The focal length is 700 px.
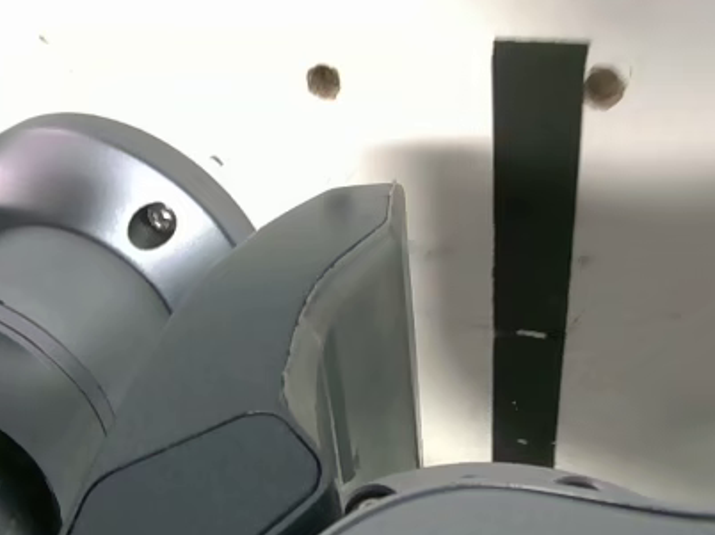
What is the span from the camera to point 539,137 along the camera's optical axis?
0.512 ft

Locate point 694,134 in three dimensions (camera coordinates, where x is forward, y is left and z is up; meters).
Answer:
(0.144, -0.072, 0.029)

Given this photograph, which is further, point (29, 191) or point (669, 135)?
point (29, 191)

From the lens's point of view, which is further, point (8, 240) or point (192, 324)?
point (8, 240)

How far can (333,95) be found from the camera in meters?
0.17

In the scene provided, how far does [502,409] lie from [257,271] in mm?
135

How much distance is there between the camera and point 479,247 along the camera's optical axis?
0.18m

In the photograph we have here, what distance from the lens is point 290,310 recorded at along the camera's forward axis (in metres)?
0.09

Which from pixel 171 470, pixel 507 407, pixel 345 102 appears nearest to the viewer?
pixel 171 470

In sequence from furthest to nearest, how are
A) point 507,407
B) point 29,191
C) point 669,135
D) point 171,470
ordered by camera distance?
point 507,407 → point 29,191 → point 669,135 → point 171,470

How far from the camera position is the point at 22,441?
5.78 inches

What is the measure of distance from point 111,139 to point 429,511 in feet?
0.51

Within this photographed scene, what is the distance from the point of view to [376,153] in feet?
0.56

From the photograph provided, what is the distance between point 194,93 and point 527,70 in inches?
3.30

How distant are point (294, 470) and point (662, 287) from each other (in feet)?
0.43

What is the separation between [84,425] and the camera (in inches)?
6.45

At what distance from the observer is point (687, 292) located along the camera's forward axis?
16.7 cm

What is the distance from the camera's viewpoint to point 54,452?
0.15 m

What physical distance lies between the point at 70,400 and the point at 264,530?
11.2 centimetres

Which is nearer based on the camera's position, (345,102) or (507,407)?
(345,102)

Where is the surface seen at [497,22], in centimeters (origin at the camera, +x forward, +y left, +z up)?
(14.4, -3.0, 5.2)

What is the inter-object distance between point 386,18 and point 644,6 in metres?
0.05

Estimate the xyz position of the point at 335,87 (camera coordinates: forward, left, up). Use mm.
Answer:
(165, 5, 43)
